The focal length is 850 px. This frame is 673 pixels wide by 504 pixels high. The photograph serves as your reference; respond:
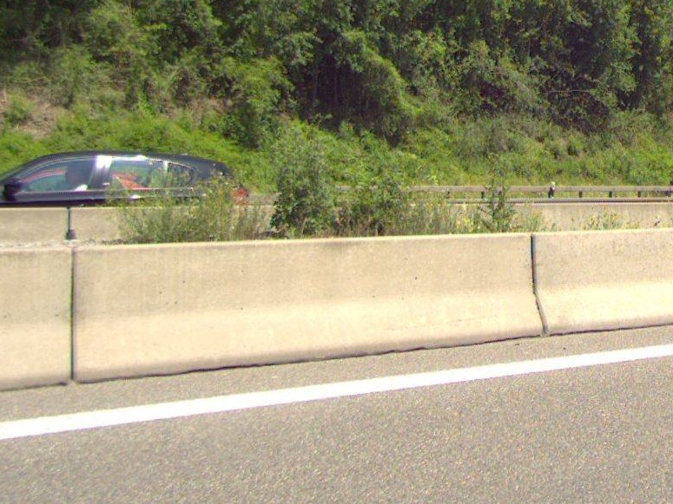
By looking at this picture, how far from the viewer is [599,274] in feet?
24.3

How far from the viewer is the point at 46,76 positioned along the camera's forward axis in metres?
35.1

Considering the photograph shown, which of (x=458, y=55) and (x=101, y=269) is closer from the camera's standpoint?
(x=101, y=269)

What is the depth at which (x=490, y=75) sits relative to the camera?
129 feet

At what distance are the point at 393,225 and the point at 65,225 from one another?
113 inches

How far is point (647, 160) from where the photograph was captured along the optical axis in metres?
38.7

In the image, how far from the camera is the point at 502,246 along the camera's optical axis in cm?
711

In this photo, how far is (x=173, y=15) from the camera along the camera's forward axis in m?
40.8

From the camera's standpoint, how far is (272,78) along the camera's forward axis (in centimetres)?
3337

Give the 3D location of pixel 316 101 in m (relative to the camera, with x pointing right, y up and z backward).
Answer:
(-0.83, 6.29, -37.71)

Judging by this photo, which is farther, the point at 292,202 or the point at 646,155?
the point at 646,155

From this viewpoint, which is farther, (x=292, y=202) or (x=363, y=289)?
(x=292, y=202)

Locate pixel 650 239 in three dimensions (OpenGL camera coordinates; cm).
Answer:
(290, 8, -761)

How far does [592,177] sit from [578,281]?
95.3 feet

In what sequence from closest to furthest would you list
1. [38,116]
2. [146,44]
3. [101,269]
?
[101,269] < [38,116] < [146,44]

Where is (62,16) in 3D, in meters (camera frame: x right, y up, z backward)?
(-10.57, 9.03, -36.00)

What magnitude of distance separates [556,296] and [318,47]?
98.4 feet

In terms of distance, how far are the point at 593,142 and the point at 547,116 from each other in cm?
265

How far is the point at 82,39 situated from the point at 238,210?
32.1 metres

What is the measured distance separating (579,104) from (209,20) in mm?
17565

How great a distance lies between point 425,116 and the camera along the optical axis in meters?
36.5

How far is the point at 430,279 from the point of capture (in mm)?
6886

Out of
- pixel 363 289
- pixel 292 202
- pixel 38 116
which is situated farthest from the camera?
pixel 38 116
